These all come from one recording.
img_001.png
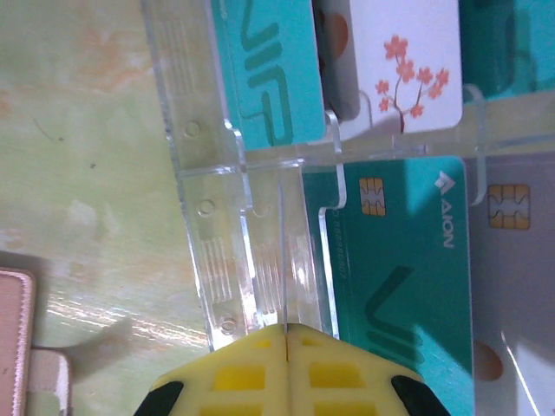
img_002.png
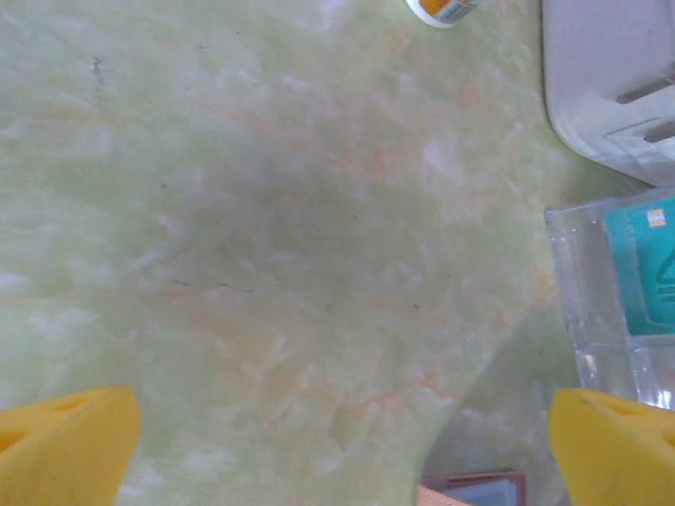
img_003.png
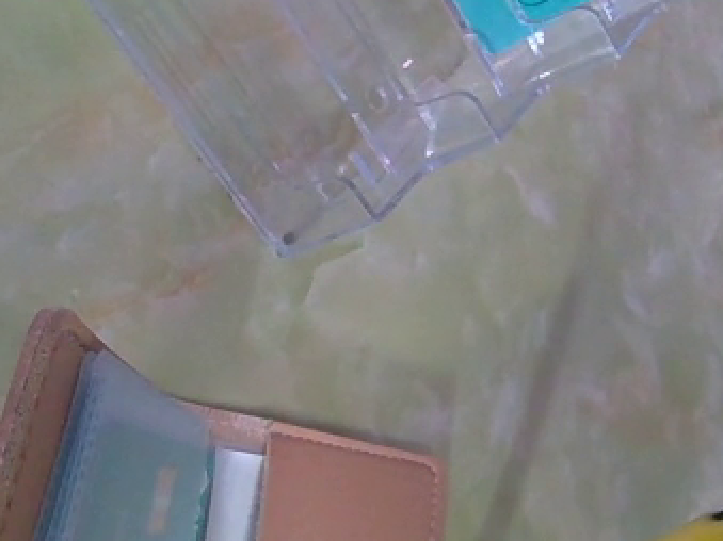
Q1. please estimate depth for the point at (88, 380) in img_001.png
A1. About 16.7 centimeters.

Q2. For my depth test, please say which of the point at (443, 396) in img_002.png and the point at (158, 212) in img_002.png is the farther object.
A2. The point at (443, 396) in img_002.png.

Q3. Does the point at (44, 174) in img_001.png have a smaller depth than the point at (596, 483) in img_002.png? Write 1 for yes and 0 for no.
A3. 0

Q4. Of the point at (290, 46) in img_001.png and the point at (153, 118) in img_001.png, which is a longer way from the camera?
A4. The point at (153, 118) in img_001.png.

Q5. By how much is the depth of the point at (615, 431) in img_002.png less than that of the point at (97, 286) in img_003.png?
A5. 10.3 centimeters.

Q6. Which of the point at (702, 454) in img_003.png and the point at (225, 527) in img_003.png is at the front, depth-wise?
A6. The point at (225, 527) in img_003.png.

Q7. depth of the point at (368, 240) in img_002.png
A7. About 21.4 centimeters.

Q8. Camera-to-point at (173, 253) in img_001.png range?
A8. About 16.3 centimeters.

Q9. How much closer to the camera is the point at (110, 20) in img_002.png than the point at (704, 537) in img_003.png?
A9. 5.3 centimeters.

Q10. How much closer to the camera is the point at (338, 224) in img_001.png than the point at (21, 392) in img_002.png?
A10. 3.3 centimeters.

